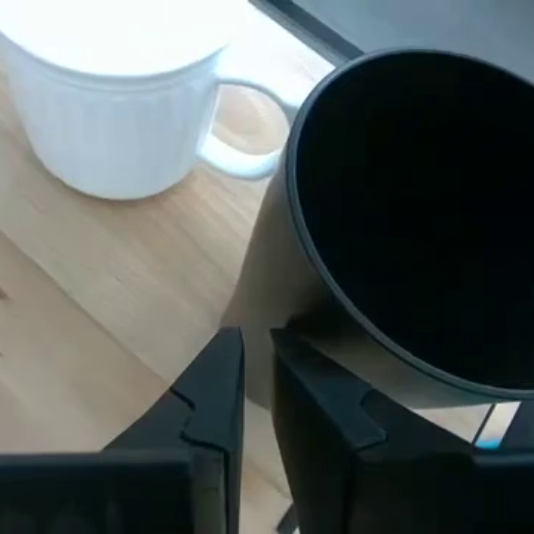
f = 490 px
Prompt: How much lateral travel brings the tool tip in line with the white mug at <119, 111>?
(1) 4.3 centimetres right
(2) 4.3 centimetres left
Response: 2

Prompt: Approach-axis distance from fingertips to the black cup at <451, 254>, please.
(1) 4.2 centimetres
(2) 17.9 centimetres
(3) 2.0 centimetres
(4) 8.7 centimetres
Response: 1

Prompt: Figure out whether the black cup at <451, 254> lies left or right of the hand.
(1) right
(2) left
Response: 1

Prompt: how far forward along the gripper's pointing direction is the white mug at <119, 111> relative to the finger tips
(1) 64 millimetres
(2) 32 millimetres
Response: 1

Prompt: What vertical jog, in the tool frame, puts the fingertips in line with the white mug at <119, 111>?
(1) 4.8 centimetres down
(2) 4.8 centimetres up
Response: 2

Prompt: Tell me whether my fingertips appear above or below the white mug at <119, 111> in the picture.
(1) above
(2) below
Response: 2

